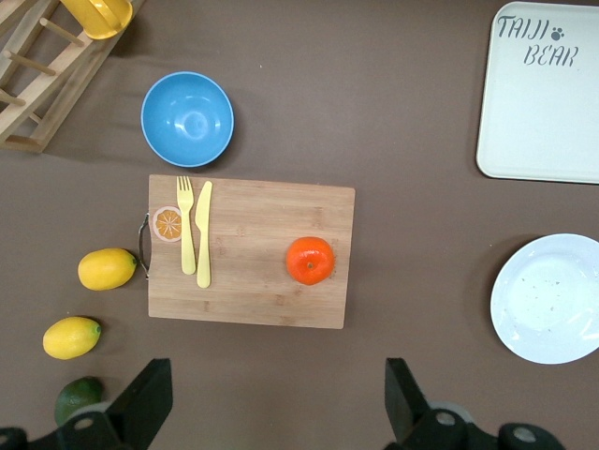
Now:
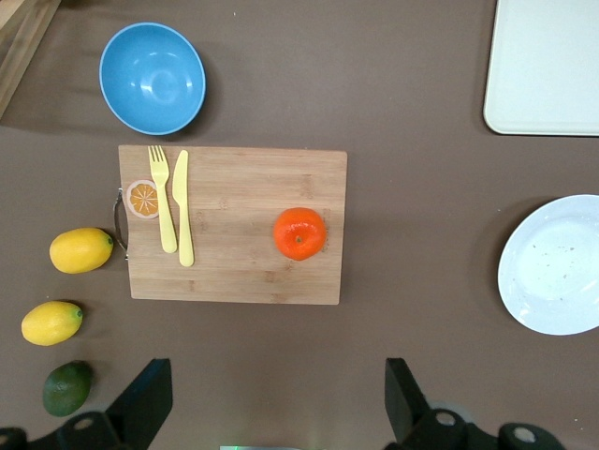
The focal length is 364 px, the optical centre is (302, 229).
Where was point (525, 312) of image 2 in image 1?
[516, 341]
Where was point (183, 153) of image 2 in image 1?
[208, 184]
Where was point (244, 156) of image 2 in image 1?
[263, 188]
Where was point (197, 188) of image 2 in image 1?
[217, 216]
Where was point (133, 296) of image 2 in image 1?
[150, 315]
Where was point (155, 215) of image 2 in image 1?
[178, 238]
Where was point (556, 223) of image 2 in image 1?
[542, 259]
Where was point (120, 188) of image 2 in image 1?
[147, 213]
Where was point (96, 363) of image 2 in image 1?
[108, 379]
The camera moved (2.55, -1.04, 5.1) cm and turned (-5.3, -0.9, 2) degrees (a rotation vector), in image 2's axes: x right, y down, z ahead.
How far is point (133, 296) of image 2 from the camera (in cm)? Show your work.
In image 1: (150, 315)
Lens distortion: small
With the camera's turn undone = (150, 315) rotated by (5.3, 0.9, -2) degrees = (162, 285)
Parallax in x = 162 - 133 = 29 px
Pixels from centre = 162 - 302 = -140 px
Depth = (focal length * move right - pixels from centre * move ahead) / parallax = (364 * 2.55 - (-140) * 5.1) / 29 = (928.2 - (-714)) / 29 = 1642.2 / 29 = 56.6 cm
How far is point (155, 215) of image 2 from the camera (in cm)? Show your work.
In image 1: (178, 238)
Lens distortion: small
With the camera's turn undone = (178, 238) rotated by (5.3, 0.9, -2) degrees = (184, 209)
Parallax in x = 184 - 155 = 29 px
Pixels from centre = 184 - 302 = -118 px
Depth = (focal length * move right - pixels from centre * move ahead) / parallax = (364 * 2.55 - (-118) * 5.1) / 29 = (928.2 - (-601.8)) / 29 = 1530 / 29 = 52.8 cm
